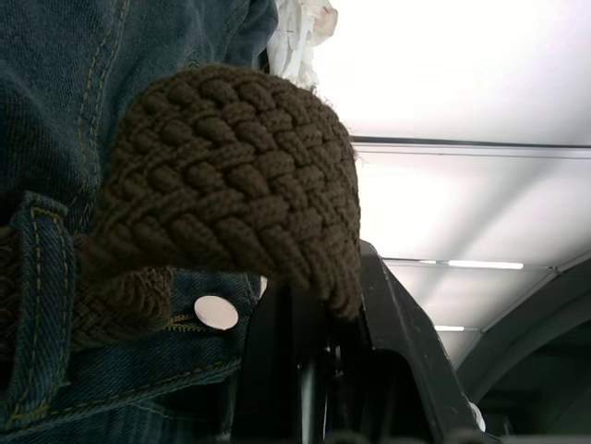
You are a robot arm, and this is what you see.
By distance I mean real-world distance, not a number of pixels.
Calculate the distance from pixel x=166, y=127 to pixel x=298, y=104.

0.9 inches.

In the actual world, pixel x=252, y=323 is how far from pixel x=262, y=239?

0.8 inches.

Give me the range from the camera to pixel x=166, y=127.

2.5 inches.

